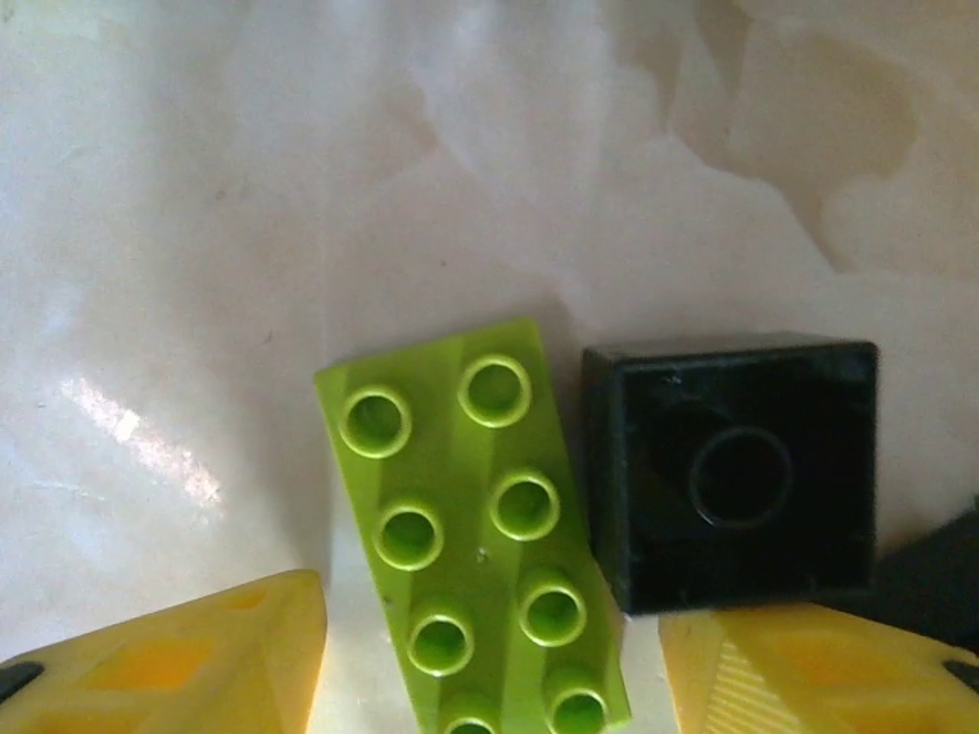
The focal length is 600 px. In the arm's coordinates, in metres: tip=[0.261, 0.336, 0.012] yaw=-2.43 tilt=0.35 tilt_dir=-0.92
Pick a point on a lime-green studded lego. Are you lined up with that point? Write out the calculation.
Lime-green studded lego: pixel (467, 520)
Where the gripper would land: (493, 600)
Gap right in the image ≈ -0.003 m
Gap up in the image ≈ 0.016 m
Image right, in the arm's axes = (cos(yaw), sin(yaw)) = (cos(-2.43), sin(-2.43)) = (-0.757, -0.653)
Image up, in the arm's axes = (-sin(yaw), cos(yaw)) = (0.653, -0.757)
Move = gap right × image right + gap up × image up = -0.003 × (-0.757, -0.653) + 0.016 × (0.653, -0.757) = (0.013, -0.010) m
New position = tip + move = (0.261, 0.336) + (0.013, -0.010) = (0.274, 0.326) m
Distance to move = √(0.013² + (-0.010)²) = 0.016 m
Lined up (within 0.02 m)? 0.016 < 0.02, so yes
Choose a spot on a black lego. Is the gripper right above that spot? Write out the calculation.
Black lego: pixel (735, 474)
Where the gripper would land: (493, 600)
Gap right in the image ≈ 0.029 m
Gap up in the image ≈ 0.025 m
Image right, in the arm's axes = (cos(yaw), sin(yaw)) = (cos(-2.43), sin(-2.43)) = (-0.757, -0.653)
Image up, in the arm's axes = (-sin(yaw), cos(yaw)) = (0.653, -0.757)
Move = gap right × image right + gap up × image up = 0.029 × (-0.757, -0.653) + 0.025 × (0.653, -0.757) = (-0.006, -0.038) m
New position = tip + move = (0.261, 0.336) + (-0.006, -0.038) = (0.255, 0.298) m
Distance to move = √((-0.006)² + (-0.038)²) = 0.038 m
Lined up (within 0.02 m)? 0.038 ≥ 0.02, so no
